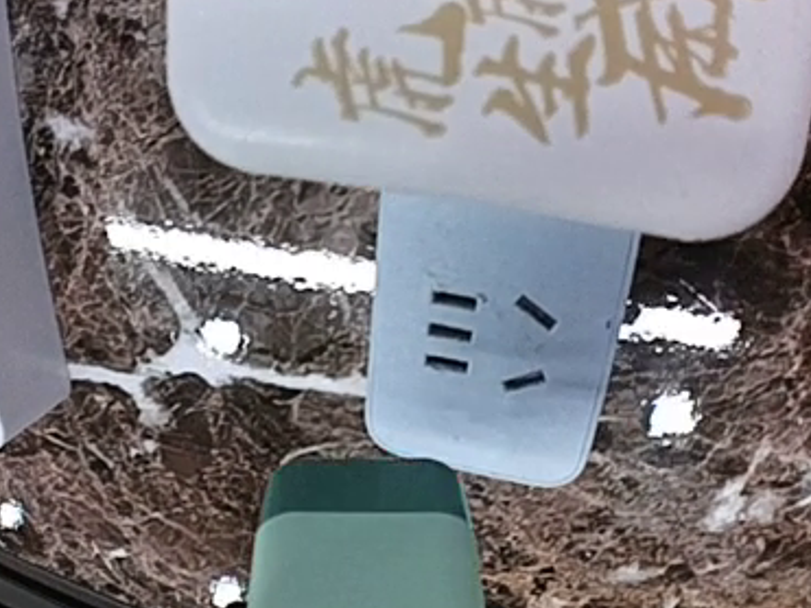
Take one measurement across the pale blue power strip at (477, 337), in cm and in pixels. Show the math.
Real span ~ 4.3 cm
Edge pixels: (372, 317), (613, 365)
Apparent span = sqrt((613 - 372)**2 + (365 - 317)**2) = 246 px
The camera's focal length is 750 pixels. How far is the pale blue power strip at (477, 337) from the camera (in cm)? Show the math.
Distance = focal length * real span / apparent span = 750 * 4.3 / 246 = 13.1 cm
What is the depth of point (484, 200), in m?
0.060
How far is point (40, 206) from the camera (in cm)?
18.6
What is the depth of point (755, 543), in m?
0.155
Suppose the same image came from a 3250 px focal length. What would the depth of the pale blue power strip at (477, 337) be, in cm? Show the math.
Distance = focal length * real span / apparent span = 3250 * 4.3 / 246 = 56.8 cm
